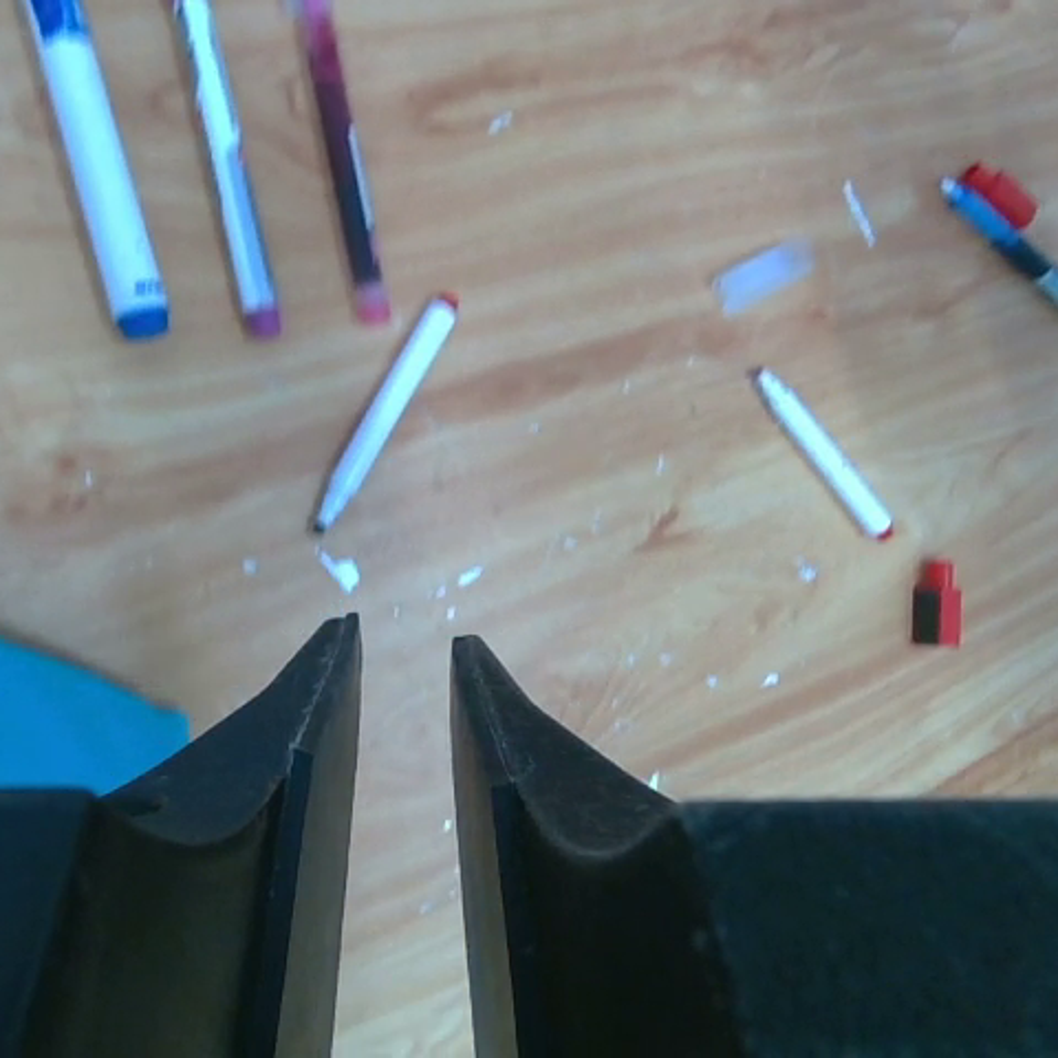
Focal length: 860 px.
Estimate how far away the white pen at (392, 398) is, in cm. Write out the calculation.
Physical size ≈ 8.6 cm
Endpoints: (315, 530), (452, 296)
Size in pixels = √((452 - 315)² + (530 - 296)²) = 271 px
Depth = focal length × physical size / size in pixels = 860 × 8.6 / 271 = 27.3 cm
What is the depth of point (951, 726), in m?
0.342
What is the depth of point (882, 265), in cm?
34.0
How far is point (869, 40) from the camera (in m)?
0.343
